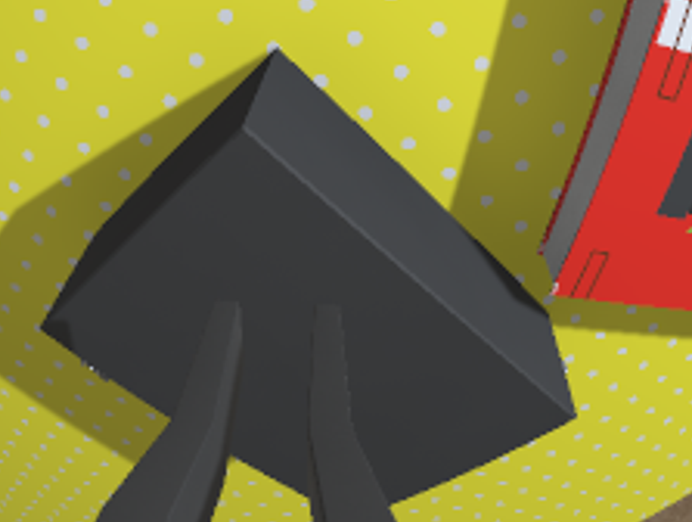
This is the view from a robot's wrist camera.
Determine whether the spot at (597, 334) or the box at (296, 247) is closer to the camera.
The box at (296, 247).
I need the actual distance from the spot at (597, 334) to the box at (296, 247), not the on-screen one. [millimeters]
Around 164 millimeters.
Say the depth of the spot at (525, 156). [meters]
Around 0.207 meters.
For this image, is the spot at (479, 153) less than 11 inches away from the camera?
Yes.
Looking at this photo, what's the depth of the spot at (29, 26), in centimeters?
Around 18.2 centimeters.
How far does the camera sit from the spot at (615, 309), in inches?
Around 9.9 inches.
